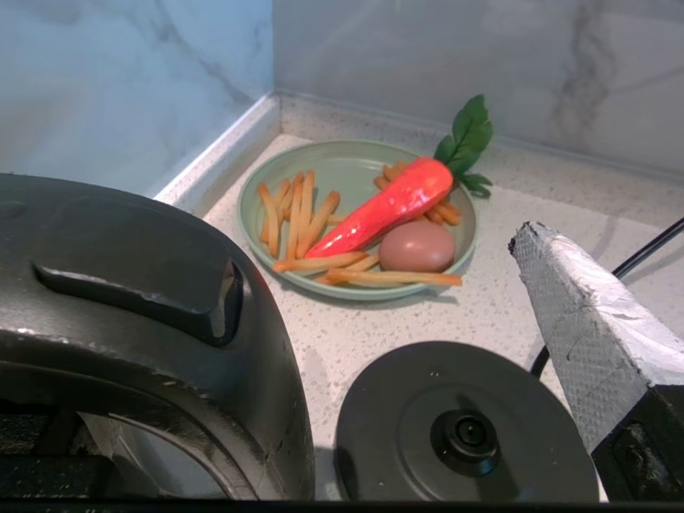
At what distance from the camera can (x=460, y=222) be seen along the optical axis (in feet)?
1.31

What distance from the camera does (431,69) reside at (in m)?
0.43

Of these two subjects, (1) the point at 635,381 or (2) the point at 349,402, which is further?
(2) the point at 349,402

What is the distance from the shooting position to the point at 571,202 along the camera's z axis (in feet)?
1.46

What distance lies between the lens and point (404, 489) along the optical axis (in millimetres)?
240

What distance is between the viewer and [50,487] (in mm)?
60

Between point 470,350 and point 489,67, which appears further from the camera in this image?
point 489,67

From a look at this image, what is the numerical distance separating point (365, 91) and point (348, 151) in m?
0.06

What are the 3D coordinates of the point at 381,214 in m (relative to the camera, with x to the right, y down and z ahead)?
(0.030, -0.033, 0.368)

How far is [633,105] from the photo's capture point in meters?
0.40

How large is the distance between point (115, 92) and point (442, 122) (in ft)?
0.96

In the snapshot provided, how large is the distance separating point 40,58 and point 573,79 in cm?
39.3

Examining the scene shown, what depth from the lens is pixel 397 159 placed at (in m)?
0.45

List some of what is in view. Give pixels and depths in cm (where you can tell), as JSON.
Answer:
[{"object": "egg", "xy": [416, 246], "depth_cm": 34.1}, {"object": "toy carrot", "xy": [392, 206], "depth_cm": 37.1}, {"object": "green plate", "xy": [342, 160], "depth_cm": 45.3}, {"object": "round base disc", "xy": [463, 427], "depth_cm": 25.1}, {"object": "electric kettle", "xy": [58, 286]}]

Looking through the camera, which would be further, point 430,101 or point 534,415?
point 430,101

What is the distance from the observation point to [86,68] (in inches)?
10.55

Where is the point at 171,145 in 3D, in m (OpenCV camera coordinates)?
(-0.140, -0.091, 0.366)

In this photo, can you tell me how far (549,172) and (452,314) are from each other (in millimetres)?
188
